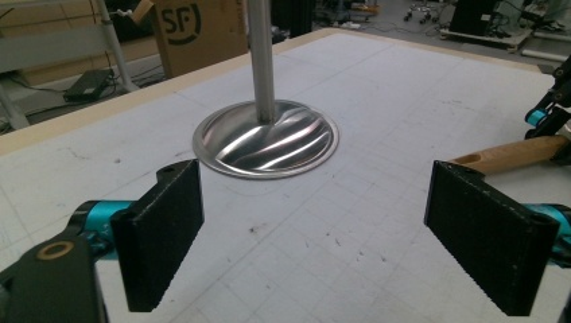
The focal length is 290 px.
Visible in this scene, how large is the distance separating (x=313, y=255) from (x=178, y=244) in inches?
4.83

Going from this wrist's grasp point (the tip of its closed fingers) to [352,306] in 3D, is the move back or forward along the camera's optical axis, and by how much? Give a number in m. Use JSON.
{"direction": "forward", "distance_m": 0.050}

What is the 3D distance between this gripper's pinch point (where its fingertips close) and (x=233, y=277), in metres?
0.10

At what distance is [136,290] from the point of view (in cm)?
6.9

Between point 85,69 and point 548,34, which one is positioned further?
point 548,34

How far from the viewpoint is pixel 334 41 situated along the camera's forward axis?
0.58 meters

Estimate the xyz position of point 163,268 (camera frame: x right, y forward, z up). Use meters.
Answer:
(-0.032, 0.076, -0.028)

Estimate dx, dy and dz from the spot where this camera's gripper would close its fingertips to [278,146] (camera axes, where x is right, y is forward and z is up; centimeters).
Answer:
(-1.7, 16.7, 2.2)

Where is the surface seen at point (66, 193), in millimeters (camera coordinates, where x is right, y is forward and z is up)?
(-180, 238, -26)

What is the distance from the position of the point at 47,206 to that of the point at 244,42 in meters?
1.73

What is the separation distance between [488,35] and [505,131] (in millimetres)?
3044

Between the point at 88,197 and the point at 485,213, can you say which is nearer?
the point at 485,213

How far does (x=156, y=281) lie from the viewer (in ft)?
0.24

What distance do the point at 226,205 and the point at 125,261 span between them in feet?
0.53

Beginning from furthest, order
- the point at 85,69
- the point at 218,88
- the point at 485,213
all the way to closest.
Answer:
the point at 85,69
the point at 218,88
the point at 485,213

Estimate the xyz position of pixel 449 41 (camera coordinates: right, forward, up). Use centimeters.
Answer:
(151.9, 269.8, 112.3)

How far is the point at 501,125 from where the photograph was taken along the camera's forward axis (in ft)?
1.05

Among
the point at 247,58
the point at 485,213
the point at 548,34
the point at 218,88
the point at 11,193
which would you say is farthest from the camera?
the point at 548,34

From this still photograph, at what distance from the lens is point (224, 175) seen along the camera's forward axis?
0.25 m

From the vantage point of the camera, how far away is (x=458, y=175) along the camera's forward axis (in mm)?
84

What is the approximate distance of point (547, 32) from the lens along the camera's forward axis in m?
2.91

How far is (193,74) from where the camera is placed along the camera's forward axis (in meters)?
0.44

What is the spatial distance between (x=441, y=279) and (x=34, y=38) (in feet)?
6.60

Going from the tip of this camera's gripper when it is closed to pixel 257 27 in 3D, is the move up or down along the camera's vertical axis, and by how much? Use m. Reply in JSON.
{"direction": "up", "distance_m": 0.120}

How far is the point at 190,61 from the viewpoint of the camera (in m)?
1.67

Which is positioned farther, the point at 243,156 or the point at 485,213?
the point at 243,156

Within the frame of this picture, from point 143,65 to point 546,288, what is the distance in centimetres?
259.2
